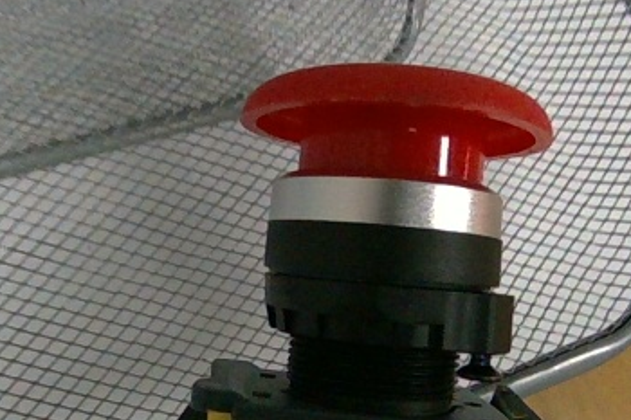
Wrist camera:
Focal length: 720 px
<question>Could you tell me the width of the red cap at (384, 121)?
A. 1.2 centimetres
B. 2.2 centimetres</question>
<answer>A.</answer>
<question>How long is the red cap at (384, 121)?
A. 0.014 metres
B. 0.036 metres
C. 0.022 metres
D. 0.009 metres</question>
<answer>B.</answer>
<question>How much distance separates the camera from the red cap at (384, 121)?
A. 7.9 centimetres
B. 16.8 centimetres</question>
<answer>A.</answer>
